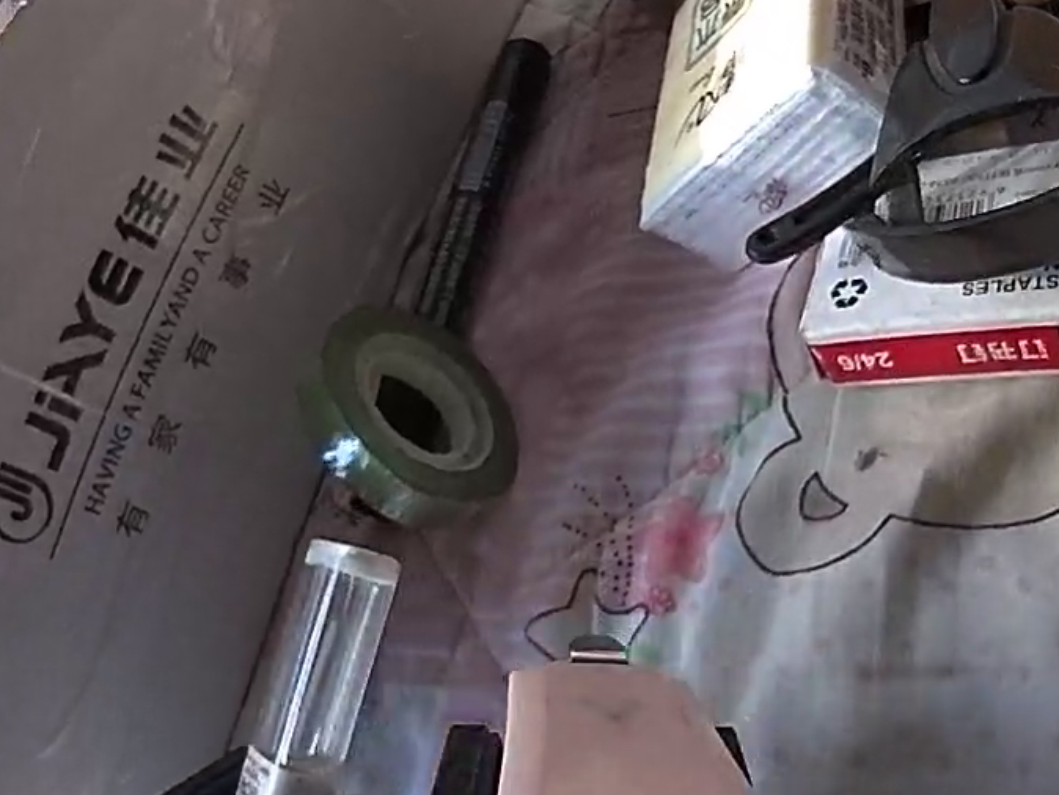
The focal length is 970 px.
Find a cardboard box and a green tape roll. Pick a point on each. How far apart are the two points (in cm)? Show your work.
Cardboard box: at (47, 481), depth: about 18.6 cm
Green tape roll: at (406, 418), depth: about 19.9 cm
Gap in the image plane: about 7.9 cm
Depth gap = 19.9 - 18.6 = 1.3 cm
Straight-line distance = sqrt(gap in the image plane^2 + depth gap^2) = sqrt(7.9^2 + 1.3^2) = 8.0 cm
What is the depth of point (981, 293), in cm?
12.8
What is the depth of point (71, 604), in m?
0.193
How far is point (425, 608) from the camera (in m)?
0.203
